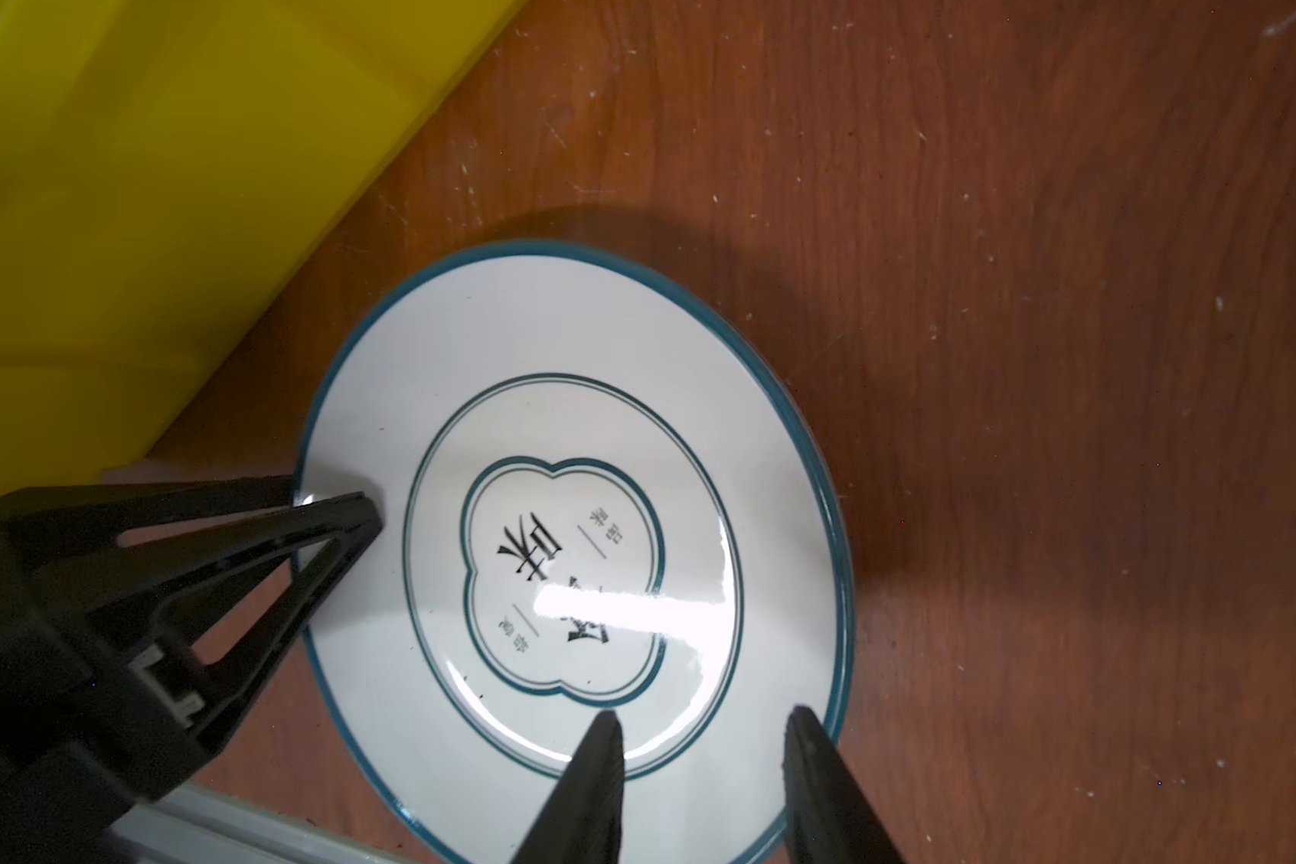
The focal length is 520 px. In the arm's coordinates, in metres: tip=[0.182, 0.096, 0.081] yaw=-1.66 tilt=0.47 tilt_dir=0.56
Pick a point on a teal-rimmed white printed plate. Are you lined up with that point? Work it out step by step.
Teal-rimmed white printed plate: pixel (556, 441)
Where the gripper would land: (755, 614)
Error right in the image ≈ -0.067 m
Error up in the image ≈ 0.044 m
Image right, in the arm's axes = (cos(yaw), sin(yaw)) = (cos(-1.66), sin(-1.66)) = (-0.089, -0.996)
Image up, in the arm's axes = (-sin(yaw), cos(yaw)) = (0.996, -0.089)
Move = error right × image right + error up × image up = -0.067 × (-0.089, -0.996) + 0.044 × (0.996, -0.089) = (0.050, 0.063) m
New position = tip + move = (0.182, 0.096) + (0.050, 0.063) = (0.232, 0.159) m
Length of the move = √(0.050² + 0.063²) = 0.080 m
Lined up (within 0.02 m)? 0.080 ≥ 0.02, so no
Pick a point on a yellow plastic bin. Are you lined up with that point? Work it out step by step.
Yellow plastic bin: pixel (158, 196)
Where the gripper would land: (755, 614)
Error right in the image ≈ -0.177 m
Error up in the image ≈ 0.115 m
Image right, in the arm's axes = (cos(yaw), sin(yaw)) = (cos(-1.66), sin(-1.66)) = (-0.089, -0.996)
Image up, in the arm's axes = (-sin(yaw), cos(yaw)) = (0.996, -0.089)
Move = error right × image right + error up × image up = -0.177 × (-0.089, -0.996) + 0.115 × (0.996, -0.089) = (0.130, 0.166) m
New position = tip + move = (0.182, 0.096) + (0.130, 0.166) = (0.312, 0.262) m
Length of the move = √(0.130² + 0.166²) = 0.211 m
Lined up (within 0.02 m)? 0.211 ≥ 0.02, so no
